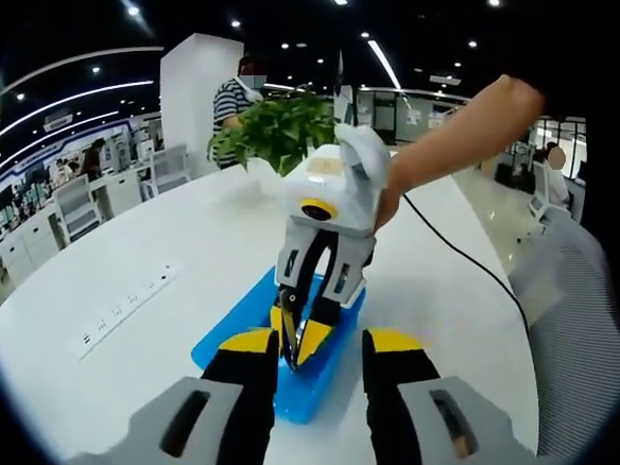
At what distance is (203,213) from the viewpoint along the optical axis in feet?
1.969

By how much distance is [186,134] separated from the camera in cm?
270.3

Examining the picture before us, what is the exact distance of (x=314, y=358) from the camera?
215 millimetres

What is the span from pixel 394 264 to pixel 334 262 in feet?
0.695

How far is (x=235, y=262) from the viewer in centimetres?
38.9

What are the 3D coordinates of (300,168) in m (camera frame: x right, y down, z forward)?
(-0.007, -0.045, 0.155)

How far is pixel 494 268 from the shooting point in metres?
0.318

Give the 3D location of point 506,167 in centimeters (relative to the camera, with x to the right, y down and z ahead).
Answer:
(418.6, -138.8, 325.8)

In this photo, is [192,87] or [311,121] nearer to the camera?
[311,121]

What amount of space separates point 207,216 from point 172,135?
10.491 ft

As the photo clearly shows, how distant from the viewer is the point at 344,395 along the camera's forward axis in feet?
0.580

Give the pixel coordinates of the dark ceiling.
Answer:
(240, 0)

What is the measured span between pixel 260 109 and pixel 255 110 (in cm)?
2.0

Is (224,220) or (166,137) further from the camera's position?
(166,137)

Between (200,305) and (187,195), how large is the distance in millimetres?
637

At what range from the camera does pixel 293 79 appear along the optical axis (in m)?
4.495

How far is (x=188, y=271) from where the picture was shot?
36.4cm

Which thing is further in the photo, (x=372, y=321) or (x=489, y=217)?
(x=489, y=217)
